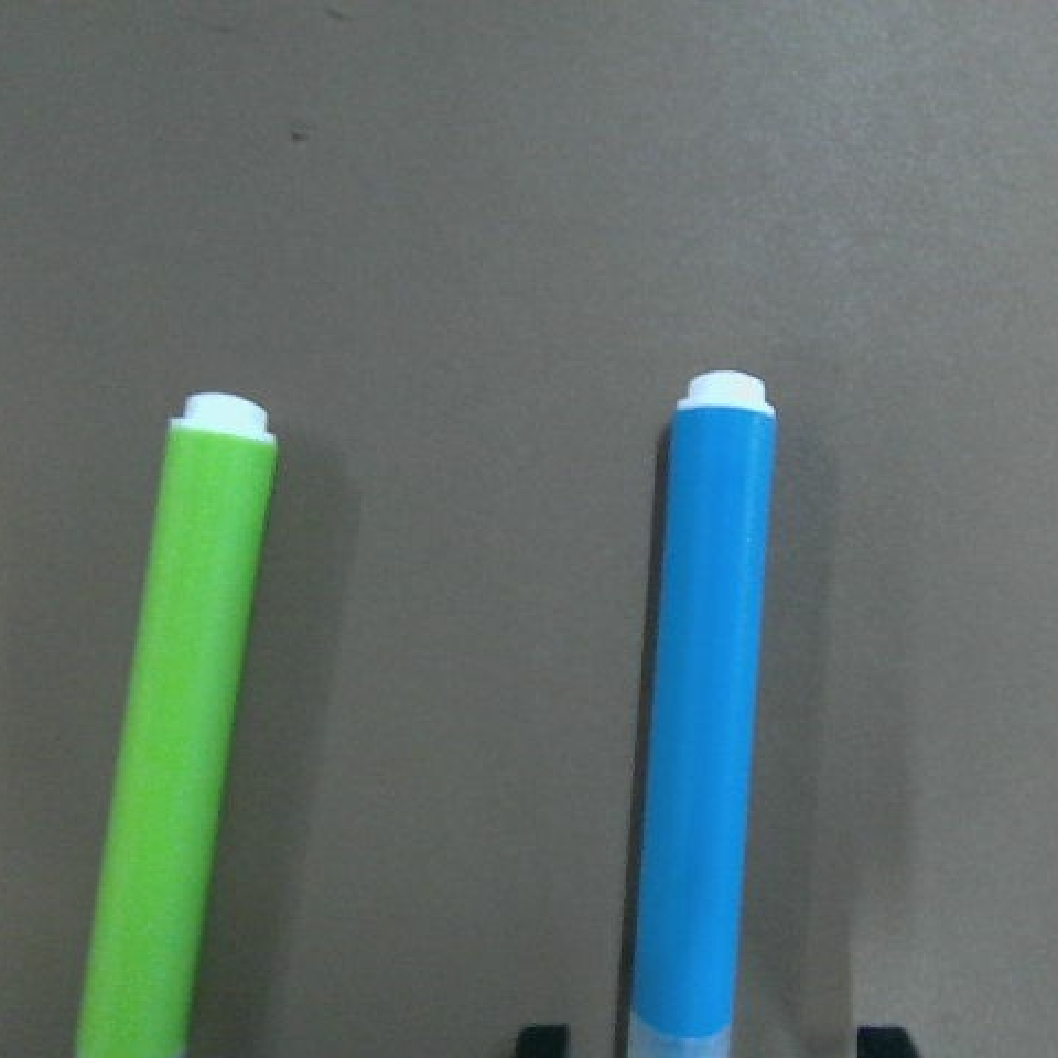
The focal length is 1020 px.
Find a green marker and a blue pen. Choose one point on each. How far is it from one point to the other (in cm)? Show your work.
Green marker: at (179, 726), depth ≈ 14.6 cm
Blue pen: at (702, 726), depth ≈ 15.0 cm
Offset across the image ≈ 7.6 cm
Depth offset = 15.0 - 14.6 = 0.4 cm
Total distance = √(offset across the image² + depth offset²) = √(7.6² + 0.4²) = 7.6 cm
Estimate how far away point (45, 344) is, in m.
0.161
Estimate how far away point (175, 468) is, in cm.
14.8
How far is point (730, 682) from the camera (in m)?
0.151
